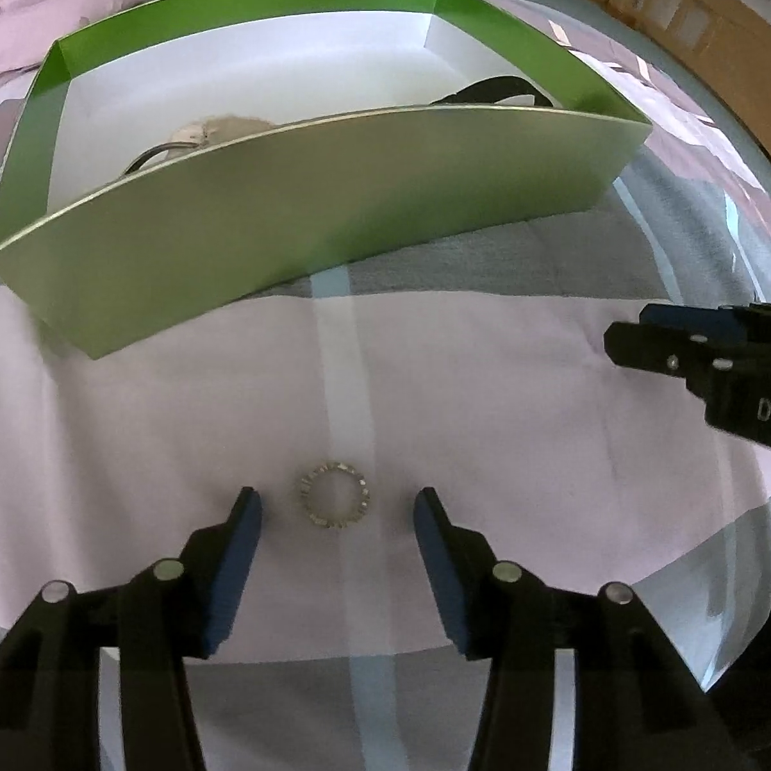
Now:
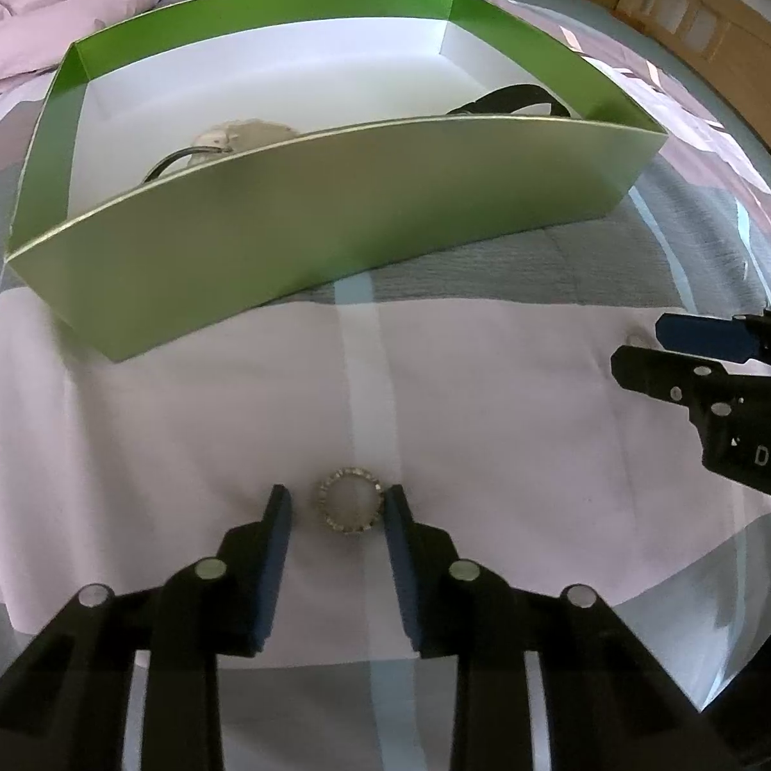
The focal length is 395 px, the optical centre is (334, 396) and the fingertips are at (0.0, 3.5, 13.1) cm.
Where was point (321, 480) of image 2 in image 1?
[303, 474]
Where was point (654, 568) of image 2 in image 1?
[643, 561]
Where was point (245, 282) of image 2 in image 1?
[222, 275]
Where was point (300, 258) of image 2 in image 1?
[278, 251]
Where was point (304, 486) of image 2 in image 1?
[282, 481]
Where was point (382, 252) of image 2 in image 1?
[360, 245]
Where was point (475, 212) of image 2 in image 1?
[454, 204]
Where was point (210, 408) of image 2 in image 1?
[187, 403]
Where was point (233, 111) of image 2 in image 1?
[211, 107]
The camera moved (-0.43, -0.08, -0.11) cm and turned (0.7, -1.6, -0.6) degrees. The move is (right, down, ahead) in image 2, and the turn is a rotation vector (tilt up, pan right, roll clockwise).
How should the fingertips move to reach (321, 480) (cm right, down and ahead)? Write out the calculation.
In image 1: (303, 474)
Lens distortion: small
Without the rotation = (303, 474) rotated by (-0.7, 1.6, 0.6) degrees = (313, 479)
Parallax in x = 313 − 321 = -8 px, too small to triangulate
Estimated depth ≈ 12.9 cm
Right of the camera = (x − centre x) × depth ÷ focal length = (321 − 334) × 12.9 ÷ 395 = -0.4 cm
Down from the camera = (y − centre y) × depth ÷ focal length = (480 − 396) × 12.9 ÷ 395 = 2.7 cm
Offset = (right, down, depth) − fingertips = (-0.4, 2.7, 12.9) − (0.0, 3.5, 13.1) = (-0.4, -0.8, -0.2) cm
Between the fingers? yes
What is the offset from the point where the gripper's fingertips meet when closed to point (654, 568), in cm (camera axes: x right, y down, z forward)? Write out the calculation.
In image 1: (643, 561)
Lens distortion: too large to triangulate
Estimated depth ≈ 11.8 cm
Right of the camera ≈ 14.1 cm
Down from the camera ≈ 7.6 cm
Offset = (right, down, depth) − fingertips = (14.1, 7.6, 11.8) − (0.0, 3.5, 13.1) = (14.1, 4.1, -1.3) cm
Between the fingers? no
